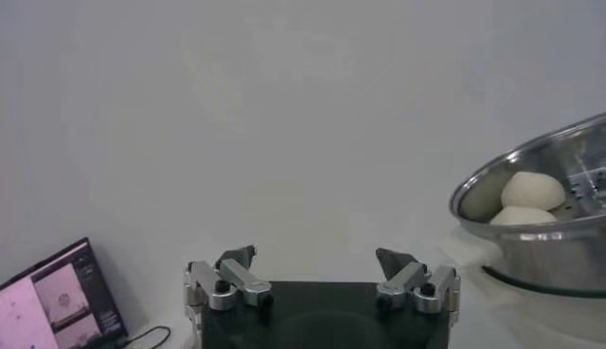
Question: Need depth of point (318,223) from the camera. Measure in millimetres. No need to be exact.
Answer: 708

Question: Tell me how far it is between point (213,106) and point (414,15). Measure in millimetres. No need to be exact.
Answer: 468

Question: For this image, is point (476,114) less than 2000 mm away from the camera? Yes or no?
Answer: Yes.

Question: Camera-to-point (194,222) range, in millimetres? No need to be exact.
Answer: 739

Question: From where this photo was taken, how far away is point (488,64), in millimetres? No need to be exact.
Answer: 627

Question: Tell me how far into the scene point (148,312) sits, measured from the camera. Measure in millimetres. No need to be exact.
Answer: 773

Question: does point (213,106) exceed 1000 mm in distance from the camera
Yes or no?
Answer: No.

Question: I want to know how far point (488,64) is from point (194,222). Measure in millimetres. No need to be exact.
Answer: 725

